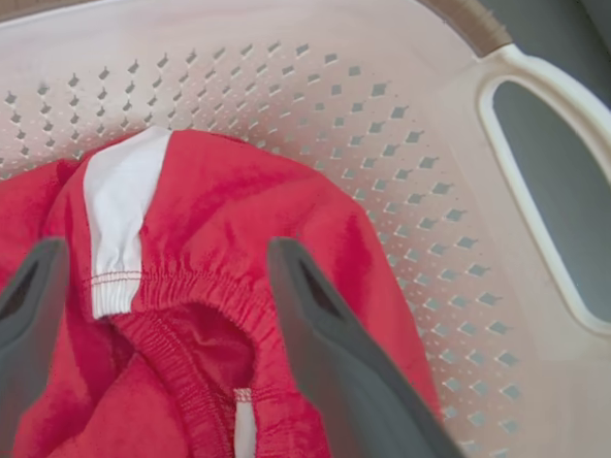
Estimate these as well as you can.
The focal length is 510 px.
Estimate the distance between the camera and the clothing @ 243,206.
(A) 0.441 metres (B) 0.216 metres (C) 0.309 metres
B
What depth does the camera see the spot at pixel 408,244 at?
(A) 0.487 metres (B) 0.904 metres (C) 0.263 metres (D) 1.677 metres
C
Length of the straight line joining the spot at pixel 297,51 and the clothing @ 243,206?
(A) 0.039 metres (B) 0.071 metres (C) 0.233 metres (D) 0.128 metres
B
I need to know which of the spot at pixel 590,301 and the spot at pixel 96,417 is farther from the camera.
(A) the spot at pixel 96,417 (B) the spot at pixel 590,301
B
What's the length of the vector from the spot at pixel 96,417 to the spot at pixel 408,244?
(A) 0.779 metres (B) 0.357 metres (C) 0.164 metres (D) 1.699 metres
C
